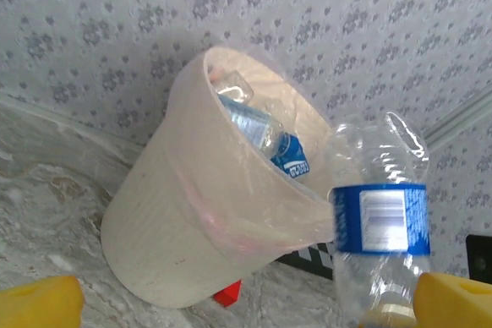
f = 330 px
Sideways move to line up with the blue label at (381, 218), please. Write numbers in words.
right by eight centimetres
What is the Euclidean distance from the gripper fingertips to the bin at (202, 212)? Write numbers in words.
twenty-five centimetres
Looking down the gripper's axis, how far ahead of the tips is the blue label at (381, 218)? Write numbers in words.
nine centimetres
